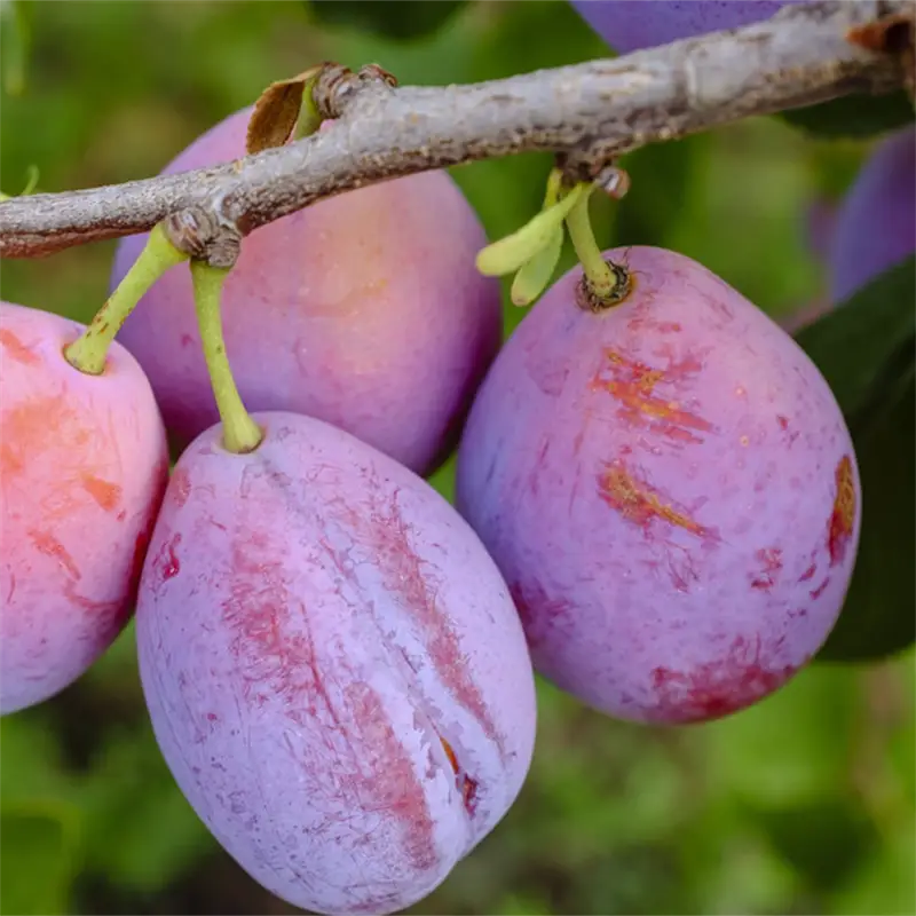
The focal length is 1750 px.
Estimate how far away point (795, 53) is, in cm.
15.3
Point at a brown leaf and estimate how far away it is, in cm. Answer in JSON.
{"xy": [277, 111], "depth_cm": 17.4}
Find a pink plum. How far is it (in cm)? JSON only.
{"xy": [336, 315], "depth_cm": 18.5}
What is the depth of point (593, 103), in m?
0.155
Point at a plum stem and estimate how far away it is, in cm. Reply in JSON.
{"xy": [219, 361], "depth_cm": 17.0}
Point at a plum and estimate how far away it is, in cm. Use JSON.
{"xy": [662, 494], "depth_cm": 17.5}
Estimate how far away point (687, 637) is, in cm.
18.0
